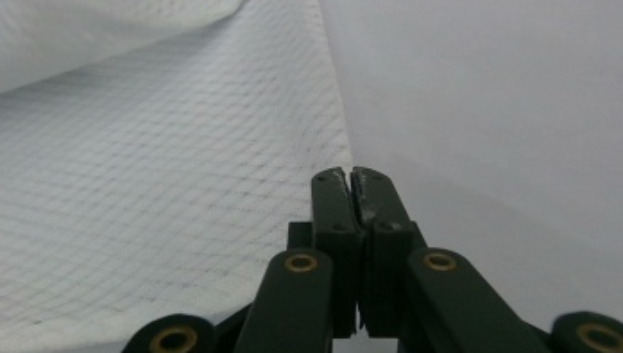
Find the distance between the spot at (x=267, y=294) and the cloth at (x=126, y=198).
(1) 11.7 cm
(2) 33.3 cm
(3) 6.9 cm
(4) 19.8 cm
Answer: (1) 11.7 cm
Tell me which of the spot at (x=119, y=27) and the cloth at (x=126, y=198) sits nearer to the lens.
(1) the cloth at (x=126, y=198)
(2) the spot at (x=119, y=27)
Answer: (1) the cloth at (x=126, y=198)
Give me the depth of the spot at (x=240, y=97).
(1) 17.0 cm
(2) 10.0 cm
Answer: (1) 17.0 cm
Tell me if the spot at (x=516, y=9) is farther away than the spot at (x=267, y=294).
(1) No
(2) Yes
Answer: (2) Yes
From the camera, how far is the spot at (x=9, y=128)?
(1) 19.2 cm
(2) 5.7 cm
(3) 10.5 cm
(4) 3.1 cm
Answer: (1) 19.2 cm
